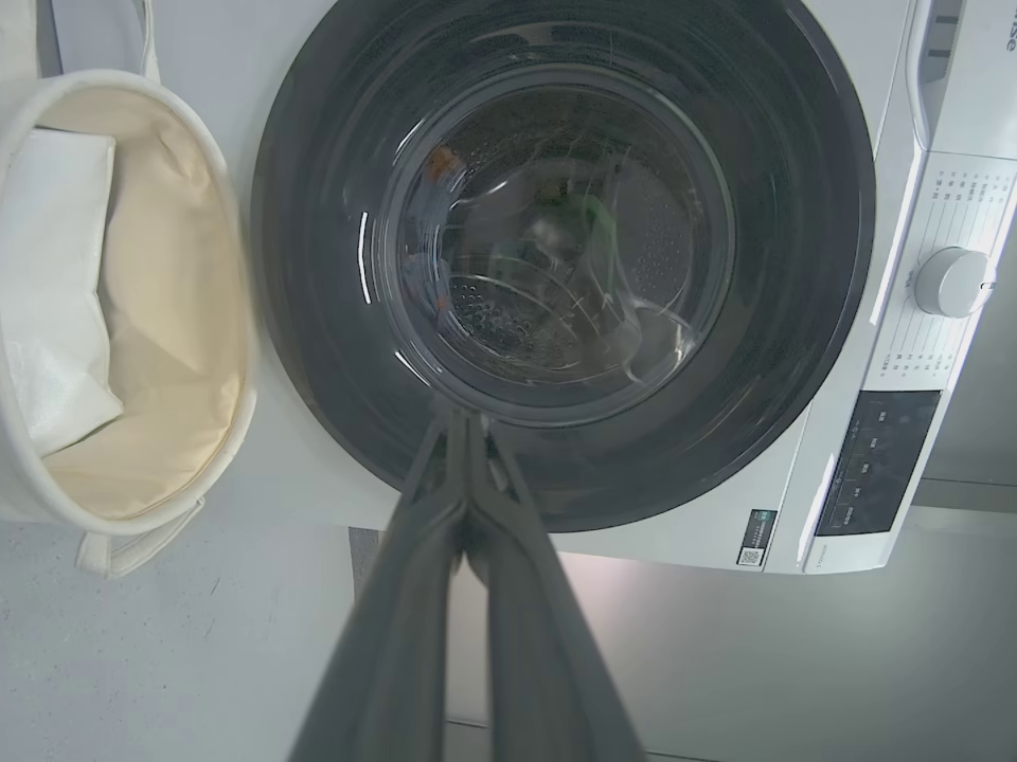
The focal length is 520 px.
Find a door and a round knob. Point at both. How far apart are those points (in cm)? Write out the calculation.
Door: at (304, 319), depth ≈ 43.6 cm
Round knob: at (950, 284), depth ≈ 41.9 cm
Offset across the image ≈ 53.8 cm
Depth offset = 43.6 − 41.9 = 1.7 cm
Straight-line distance = √(offset across the image² + depth offset²) = √(53.8² + 1.7²) = 53.8 cm
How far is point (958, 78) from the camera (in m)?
0.38
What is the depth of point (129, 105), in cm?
29.9
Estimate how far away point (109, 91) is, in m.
0.27
